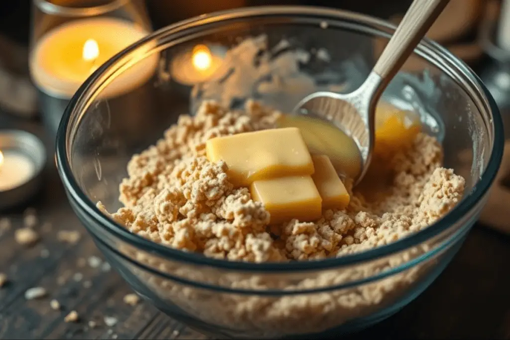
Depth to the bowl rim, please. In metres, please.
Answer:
0.38 m.
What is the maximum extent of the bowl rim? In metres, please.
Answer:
0.18 m.
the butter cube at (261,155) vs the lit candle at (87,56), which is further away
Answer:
The lit candle.
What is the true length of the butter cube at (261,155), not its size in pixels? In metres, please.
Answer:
0.05 m.
